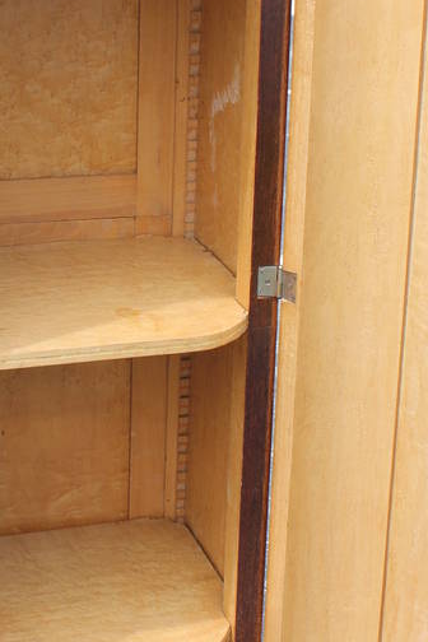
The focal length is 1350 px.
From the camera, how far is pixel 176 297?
6.72ft

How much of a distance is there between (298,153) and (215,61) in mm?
307

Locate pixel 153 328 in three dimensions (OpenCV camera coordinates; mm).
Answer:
(-87, 10, 1941)

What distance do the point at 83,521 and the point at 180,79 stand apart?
816mm

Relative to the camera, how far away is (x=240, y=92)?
199 cm

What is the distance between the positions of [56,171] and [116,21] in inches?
10.5

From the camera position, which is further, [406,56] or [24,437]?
[24,437]

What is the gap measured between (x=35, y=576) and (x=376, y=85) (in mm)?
999

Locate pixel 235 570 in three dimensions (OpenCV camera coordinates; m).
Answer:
(0.03, 0.38, 2.11)

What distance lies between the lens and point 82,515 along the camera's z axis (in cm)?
244

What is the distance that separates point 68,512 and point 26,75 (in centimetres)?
79

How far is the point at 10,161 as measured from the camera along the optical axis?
7.15 feet

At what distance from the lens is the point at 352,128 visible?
189 centimetres

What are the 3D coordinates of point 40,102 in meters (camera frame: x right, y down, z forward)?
(-0.28, -0.35, 2.16)

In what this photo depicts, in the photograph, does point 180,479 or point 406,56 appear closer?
point 406,56

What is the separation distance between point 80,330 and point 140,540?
615mm

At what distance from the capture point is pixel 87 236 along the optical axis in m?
2.27

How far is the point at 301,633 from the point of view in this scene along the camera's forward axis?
2148 millimetres

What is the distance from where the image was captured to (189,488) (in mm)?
2449

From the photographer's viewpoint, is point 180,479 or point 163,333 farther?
point 180,479

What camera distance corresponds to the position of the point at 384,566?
6.88 ft
